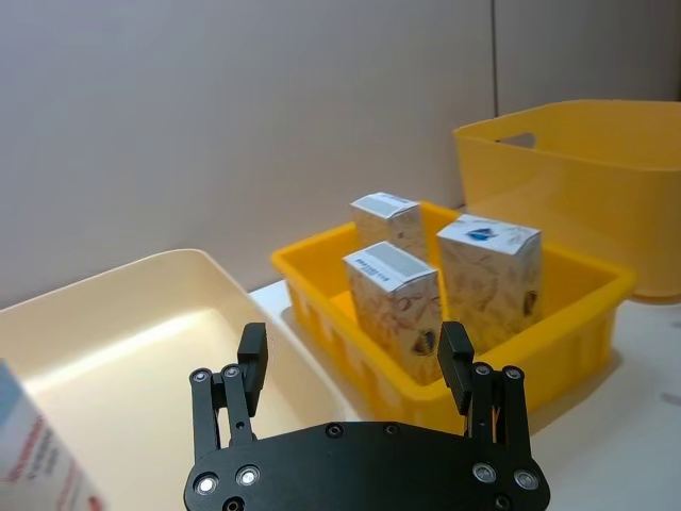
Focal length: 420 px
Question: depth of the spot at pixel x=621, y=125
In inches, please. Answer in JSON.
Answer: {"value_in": 20.0}

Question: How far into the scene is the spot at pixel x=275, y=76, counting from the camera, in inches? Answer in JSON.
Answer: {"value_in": 17.0}

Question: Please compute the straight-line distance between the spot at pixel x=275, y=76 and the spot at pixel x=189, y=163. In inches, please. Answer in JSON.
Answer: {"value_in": 5.0}

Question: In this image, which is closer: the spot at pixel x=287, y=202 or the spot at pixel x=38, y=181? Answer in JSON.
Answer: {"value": "spot at pixel x=38, y=181"}

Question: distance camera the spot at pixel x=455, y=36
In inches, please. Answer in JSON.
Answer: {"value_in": 20.4}

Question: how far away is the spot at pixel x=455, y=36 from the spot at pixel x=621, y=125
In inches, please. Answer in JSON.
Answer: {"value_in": 9.1}

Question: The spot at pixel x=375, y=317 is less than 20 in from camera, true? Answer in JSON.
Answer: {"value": true}

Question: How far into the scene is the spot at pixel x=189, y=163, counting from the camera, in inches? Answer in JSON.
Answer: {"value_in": 16.6}

